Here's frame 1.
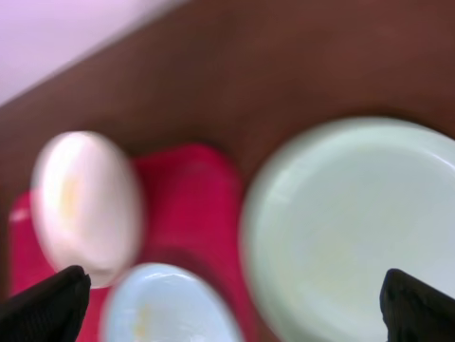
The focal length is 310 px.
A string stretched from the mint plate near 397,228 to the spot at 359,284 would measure 5 centimetres.
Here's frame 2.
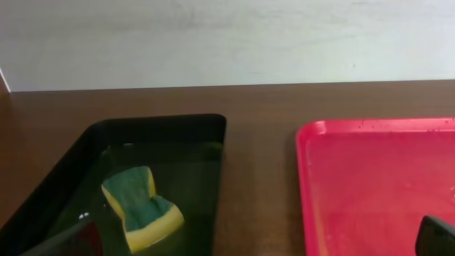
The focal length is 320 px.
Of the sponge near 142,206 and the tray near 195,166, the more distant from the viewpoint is the tray.
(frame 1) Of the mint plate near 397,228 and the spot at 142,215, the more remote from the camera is the spot at 142,215.
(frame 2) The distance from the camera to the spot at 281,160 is 40 centimetres.
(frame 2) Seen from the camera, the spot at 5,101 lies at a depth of 66 centimetres.
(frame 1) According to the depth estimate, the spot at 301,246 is 25 centimetres from the camera.
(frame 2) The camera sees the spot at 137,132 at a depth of 46 centimetres.
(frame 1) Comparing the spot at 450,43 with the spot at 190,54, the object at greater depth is the spot at 190,54.
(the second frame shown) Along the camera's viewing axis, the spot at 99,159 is 45 centimetres out.
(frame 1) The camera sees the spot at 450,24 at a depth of 21 centimetres.
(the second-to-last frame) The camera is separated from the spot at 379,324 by 22 centimetres.
